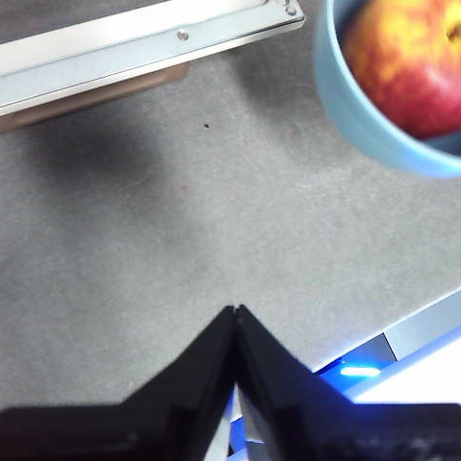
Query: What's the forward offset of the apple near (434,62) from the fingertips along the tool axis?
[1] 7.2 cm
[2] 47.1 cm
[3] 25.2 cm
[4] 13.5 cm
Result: 4
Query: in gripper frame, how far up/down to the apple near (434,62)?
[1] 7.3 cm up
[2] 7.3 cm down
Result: 1
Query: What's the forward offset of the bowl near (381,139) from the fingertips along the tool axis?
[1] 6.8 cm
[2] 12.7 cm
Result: 2
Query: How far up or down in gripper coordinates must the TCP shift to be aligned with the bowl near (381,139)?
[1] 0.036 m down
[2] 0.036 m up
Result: 2
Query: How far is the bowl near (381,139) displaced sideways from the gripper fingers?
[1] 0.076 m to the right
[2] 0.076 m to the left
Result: 1
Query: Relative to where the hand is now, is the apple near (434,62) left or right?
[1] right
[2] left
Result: 1
